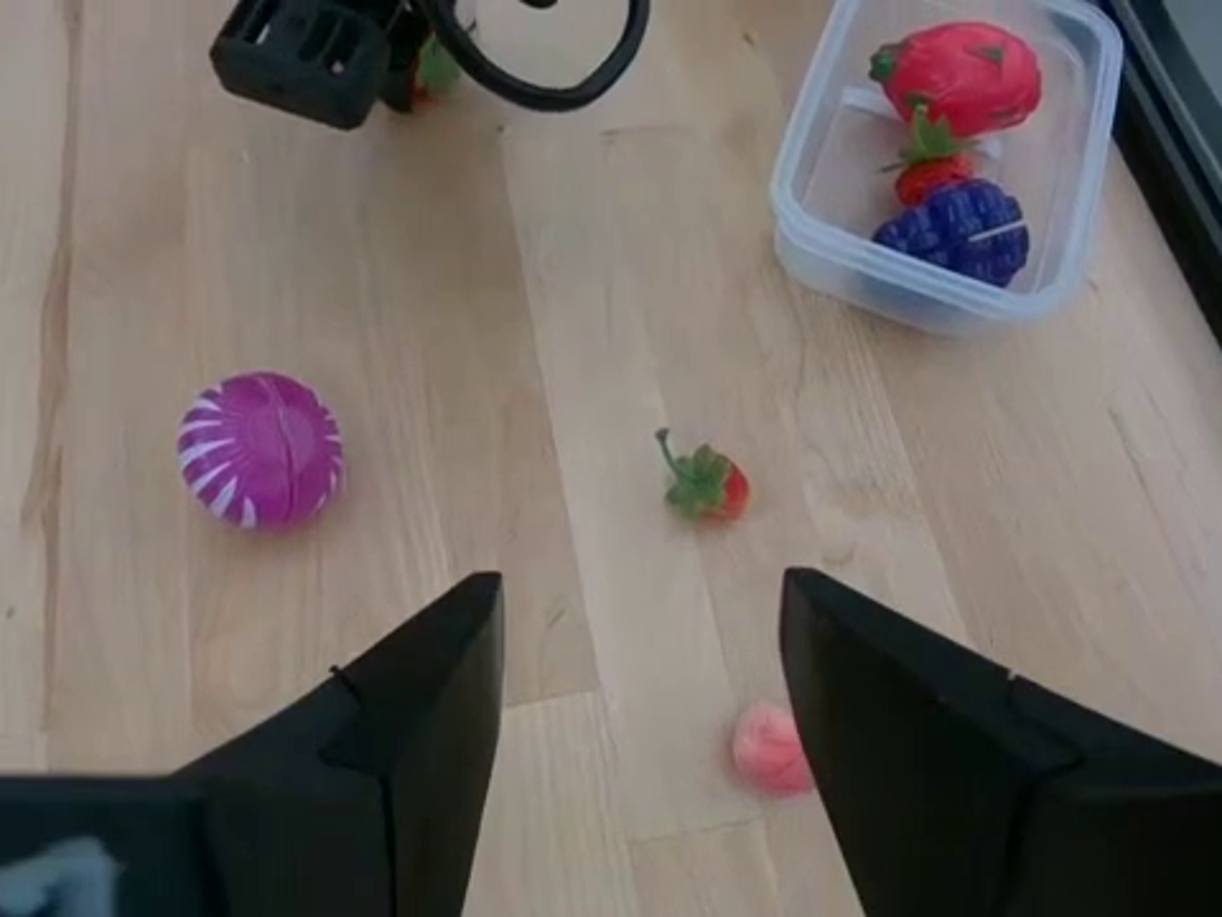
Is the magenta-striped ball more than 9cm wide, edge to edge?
no
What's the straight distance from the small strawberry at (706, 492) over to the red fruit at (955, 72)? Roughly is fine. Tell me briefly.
approx 22cm
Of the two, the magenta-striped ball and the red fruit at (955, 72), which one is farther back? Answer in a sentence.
The red fruit lies farther out.
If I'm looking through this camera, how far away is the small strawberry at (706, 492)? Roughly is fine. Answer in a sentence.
Its depth is about 31cm.
